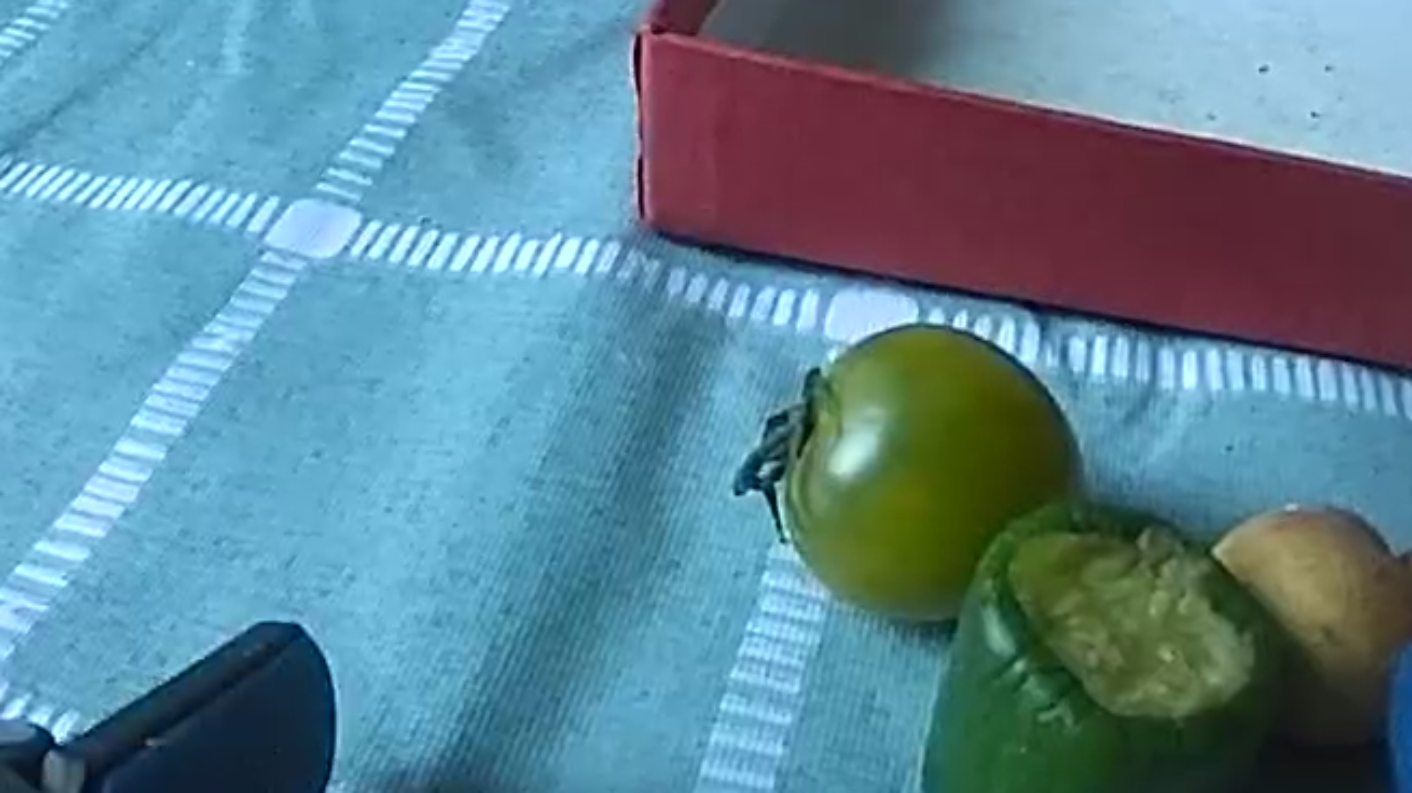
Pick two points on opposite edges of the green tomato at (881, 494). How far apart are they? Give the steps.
Real size ≈ 3.3 cm
Endpoints: (811, 571), (1010, 356)
Size in the image = sqrt((1010 - 811)^2 + (571 - 356)^2) = 293 px
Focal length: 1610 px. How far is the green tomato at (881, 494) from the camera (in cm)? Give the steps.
Distance = focal length * real size / size in the image = 1610 * 3.3 / 293 = 18.1 cm
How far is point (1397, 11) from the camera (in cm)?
33.7
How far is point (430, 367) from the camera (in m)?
0.22
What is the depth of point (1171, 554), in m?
0.16
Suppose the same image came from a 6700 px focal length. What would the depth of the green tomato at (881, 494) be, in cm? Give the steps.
Distance = focal length * real size / size in the image = 6700 * 3.3 / 293 = 75.5 cm
